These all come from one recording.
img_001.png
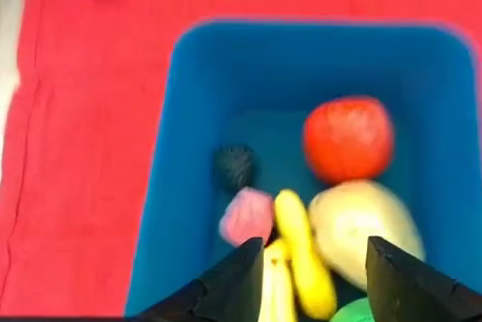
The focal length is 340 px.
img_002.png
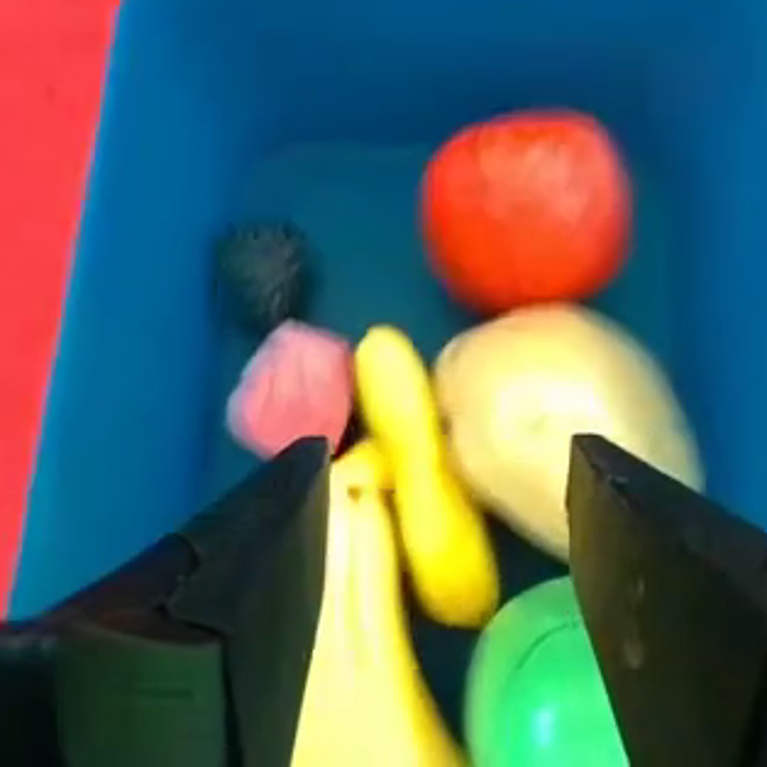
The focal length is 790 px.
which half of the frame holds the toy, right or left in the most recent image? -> right
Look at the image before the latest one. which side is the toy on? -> right
